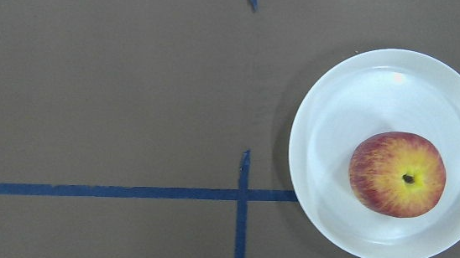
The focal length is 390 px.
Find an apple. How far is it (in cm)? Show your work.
Pixel: (397, 168)
Edge pixels: (397, 131), (397, 216)
Size in pixels = 216 - 131 = 85 px
Actual size: about 6.5 cm
Distance = focal length * actual size / size in pixels = 390 * 6.5 / 85 = 29.8 cm
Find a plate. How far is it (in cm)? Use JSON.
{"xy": [384, 90], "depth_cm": 35.3}
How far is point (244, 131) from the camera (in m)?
0.35
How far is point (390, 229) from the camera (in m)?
0.34
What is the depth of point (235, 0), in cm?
36.1
